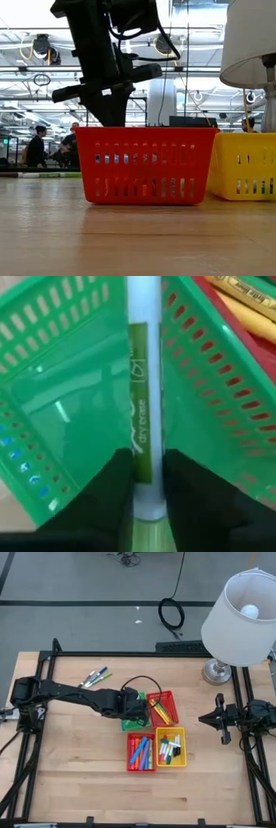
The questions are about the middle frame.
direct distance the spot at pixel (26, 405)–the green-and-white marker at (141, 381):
9.7 cm
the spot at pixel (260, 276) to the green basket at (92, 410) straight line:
12.5 cm
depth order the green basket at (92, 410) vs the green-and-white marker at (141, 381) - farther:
the green basket
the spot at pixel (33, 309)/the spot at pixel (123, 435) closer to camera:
the spot at pixel (33, 309)
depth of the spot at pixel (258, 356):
13.7 cm
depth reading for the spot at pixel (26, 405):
17.2 cm
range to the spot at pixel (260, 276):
19.1 cm
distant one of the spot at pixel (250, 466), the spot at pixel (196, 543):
the spot at pixel (250, 466)
